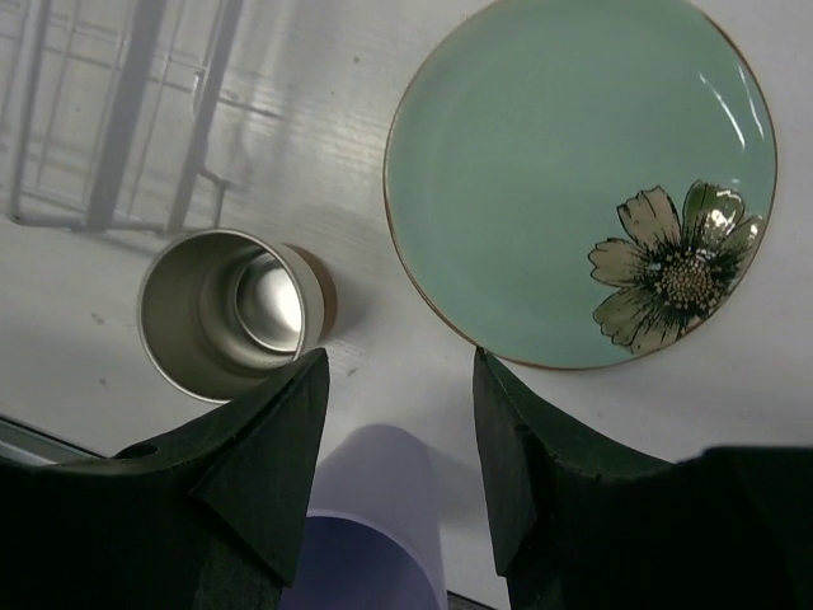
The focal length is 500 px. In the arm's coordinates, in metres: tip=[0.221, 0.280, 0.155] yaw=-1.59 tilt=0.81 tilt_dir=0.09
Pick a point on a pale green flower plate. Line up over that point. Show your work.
Pale green flower plate: pixel (559, 165)
Spot straight below the gripper: (434, 320)
Offset right in the picture ≈ 0.066 m
Offset up in the picture ≈ 0.083 m
Picture right, in the arm's axes = (cos(yaw), sin(yaw)) = (cos(-1.59), sin(-1.59)) = (-0.019, -1.000)
Picture up, in the arm's axes = (-sin(yaw), cos(yaw)) = (1.000, -0.019)
Move = offset right × picture right + offset up × picture up = 0.066 × (-0.019, -1.000) + 0.083 × (1.000, -0.019) = (0.082, -0.068) m
Goal = tip + move = (0.221, 0.280) + (0.082, -0.068) = (0.303, 0.212) m
Distance to move = √(0.082² + (-0.068)²) = 0.107 m
Lined up already (within 0.02 m)? 0.107 ≥ 0.02, so no
